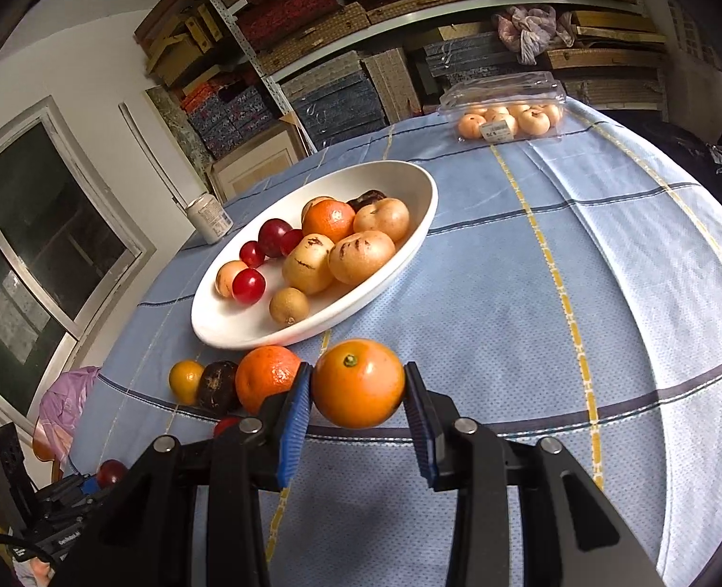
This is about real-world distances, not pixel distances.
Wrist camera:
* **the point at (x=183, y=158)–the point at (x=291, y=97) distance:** 725 millimetres
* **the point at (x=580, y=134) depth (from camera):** 247 millimetres
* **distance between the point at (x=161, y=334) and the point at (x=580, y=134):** 622 millimetres
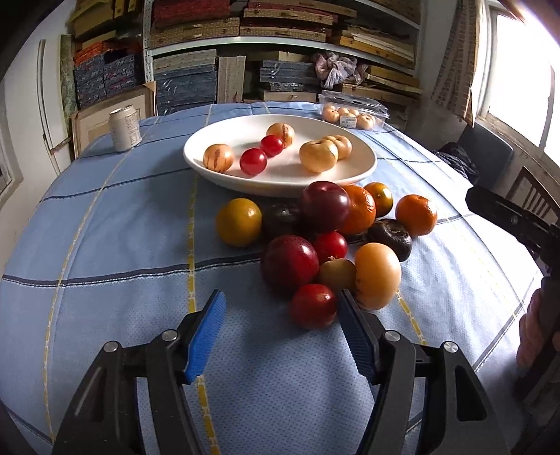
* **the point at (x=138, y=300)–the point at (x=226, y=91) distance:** 1376 millimetres
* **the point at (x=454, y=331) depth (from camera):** 126 millimetres
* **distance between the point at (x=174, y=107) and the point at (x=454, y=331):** 1525 millimetres
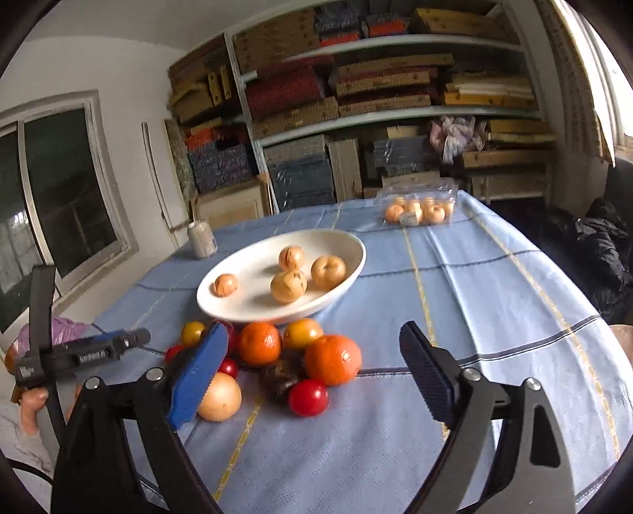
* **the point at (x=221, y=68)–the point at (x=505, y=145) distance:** 1866 millimetres
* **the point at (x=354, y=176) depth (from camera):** 1384 millimetres
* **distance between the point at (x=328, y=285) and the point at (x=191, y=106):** 1815 millimetres
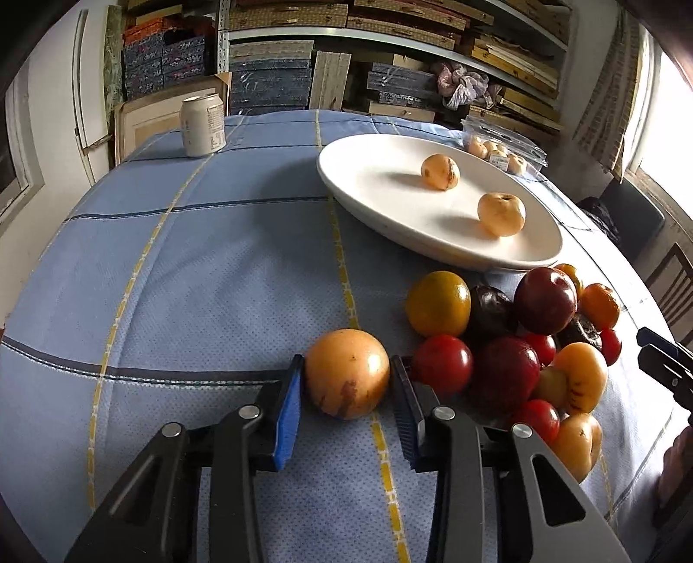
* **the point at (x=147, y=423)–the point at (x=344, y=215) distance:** 206 millimetres
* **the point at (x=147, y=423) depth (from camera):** 94 millimetres
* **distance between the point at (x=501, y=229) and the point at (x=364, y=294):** 142 millimetres
